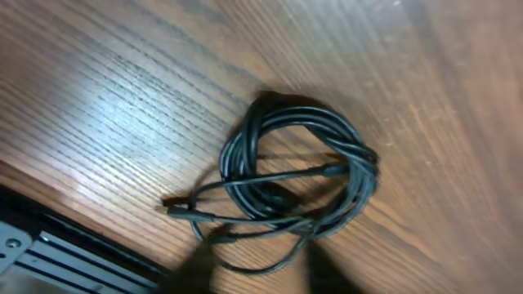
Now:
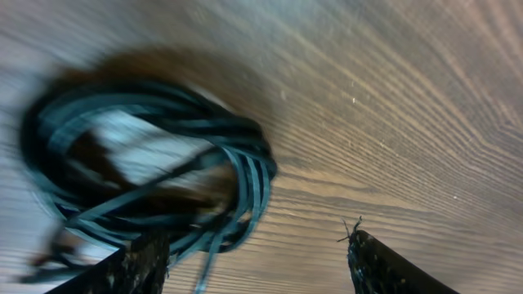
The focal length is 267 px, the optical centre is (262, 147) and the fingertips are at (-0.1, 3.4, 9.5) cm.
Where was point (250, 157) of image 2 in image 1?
[369, 175]
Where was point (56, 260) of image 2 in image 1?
[188, 203]
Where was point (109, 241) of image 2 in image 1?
[242, 203]
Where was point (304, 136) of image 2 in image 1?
[386, 176]
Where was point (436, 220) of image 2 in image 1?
[440, 272]
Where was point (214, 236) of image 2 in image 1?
[314, 222]
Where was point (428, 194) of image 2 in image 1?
[444, 249]
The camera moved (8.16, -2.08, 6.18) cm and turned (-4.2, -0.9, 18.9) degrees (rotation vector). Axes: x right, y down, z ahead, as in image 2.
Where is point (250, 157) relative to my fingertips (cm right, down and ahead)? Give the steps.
In image 1: (369, 175)
Lens distortion: small
With the camera's turn undone = (369, 175) rotated by (4.2, 0.9, -18.9) degrees = (374, 119)
Shift in x = 374 - 250 = 124 px
Pixels from centre = 374 - 262 = 112 px
Depth = (focal length * move right - pixels from centre * move ahead) / shift = (267 * 8.16 - 112 * 6.18) / 124 = (2178.72 - 692.16) / 124 = 1486.56 / 124 = 12.0 cm
Right of the camera = (x - centre x) * depth / focal length = (250 - 262) * 12.0 / 267 = -0.5 cm
Down from the camera = (y - centre y) * depth / focal length = (157 - 147) * 12.0 / 267 = 0.4 cm
From the fingertips = (right, down, depth) - fingertips = (-0.5, 0.4, 12.0) - (-0.1, 3.4, 9.5) = (-0.4, -3.0, 2.5) cm
Between the fingers? no
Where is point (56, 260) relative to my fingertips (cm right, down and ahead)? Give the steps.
In image 1: (188, 203)
Lens distortion: small
With the camera's turn undone = (188, 203) rotated by (4.2, 0.9, -18.9) degrees = (212, 203)
Shift in x = 212 - 56 = 156 px
Pixels from centre = 212 - 262 = -50 px
Depth = (focal length * move right - pixels from centre * move ahead) / shift = (267 * 8.16 - (-50) * 6.18) / 156 = (2178.72 - (-309)) / 156 = 2487.72 / 156 = 15.9 cm
Right of the camera ~ -12.4 cm
Down from the camera ~ 6.9 cm
From the fingertips = (right, down, depth) - fingertips = (-12.4, 6.9, 15.9) - (-0.1, 3.4, 9.5) = (-12.3, 3.5, 6.4) cm
Between the fingers? no
